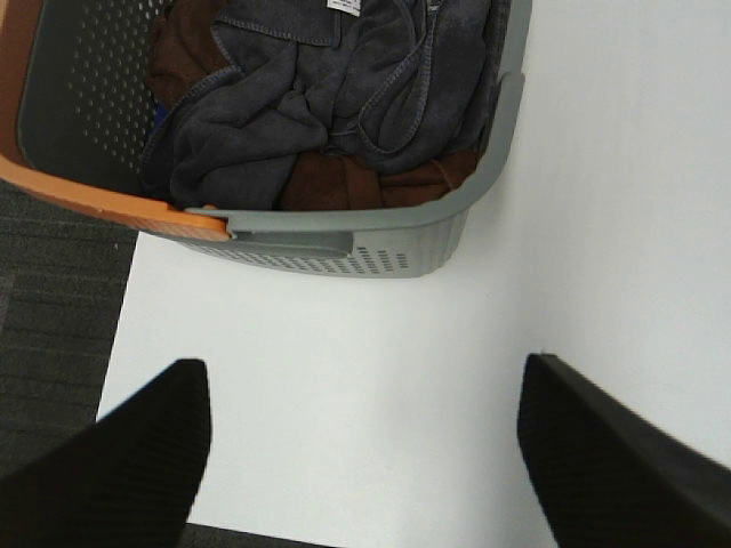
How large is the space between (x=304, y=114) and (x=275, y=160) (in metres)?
0.04

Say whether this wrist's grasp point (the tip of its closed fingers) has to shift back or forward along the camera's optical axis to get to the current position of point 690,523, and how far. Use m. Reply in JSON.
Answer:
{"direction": "back", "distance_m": 0.057}

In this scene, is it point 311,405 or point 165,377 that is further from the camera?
point 311,405

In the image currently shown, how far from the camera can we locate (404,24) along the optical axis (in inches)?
15.89

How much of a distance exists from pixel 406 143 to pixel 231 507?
28.7 centimetres

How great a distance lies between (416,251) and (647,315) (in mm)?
193

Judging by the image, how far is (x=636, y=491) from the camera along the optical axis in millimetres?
76

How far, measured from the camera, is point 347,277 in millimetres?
431

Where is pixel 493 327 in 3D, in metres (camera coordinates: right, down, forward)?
(0.095, 0.057, 0.410)

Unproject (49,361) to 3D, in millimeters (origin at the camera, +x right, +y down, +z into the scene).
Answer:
(-665, 238, 1207)

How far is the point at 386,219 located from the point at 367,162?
0.595 ft

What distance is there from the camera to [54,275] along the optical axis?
4.086 ft

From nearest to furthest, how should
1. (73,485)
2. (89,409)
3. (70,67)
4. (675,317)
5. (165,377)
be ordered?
(73,485) → (165,377) → (70,67) → (675,317) → (89,409)

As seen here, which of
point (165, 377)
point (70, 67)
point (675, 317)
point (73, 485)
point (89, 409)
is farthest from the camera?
point (89, 409)

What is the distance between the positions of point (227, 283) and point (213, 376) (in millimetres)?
71

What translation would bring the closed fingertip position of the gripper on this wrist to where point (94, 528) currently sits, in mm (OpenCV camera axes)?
(-33, 3, -50)

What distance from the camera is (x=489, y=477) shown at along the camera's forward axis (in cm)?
38.7

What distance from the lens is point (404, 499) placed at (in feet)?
1.28

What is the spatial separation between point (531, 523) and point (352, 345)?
0.17 m

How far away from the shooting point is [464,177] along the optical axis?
1.294 feet

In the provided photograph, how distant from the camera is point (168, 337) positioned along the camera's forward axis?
0.44 meters

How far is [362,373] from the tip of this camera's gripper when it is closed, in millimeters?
299

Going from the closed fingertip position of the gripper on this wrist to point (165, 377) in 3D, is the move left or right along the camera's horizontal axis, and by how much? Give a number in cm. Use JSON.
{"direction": "left", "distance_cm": 3.6}

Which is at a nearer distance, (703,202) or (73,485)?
(73,485)

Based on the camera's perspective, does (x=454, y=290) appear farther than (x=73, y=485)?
Yes

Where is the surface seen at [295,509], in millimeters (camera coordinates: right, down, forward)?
(-48, 183, 397)

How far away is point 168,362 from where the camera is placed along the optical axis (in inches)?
17.07
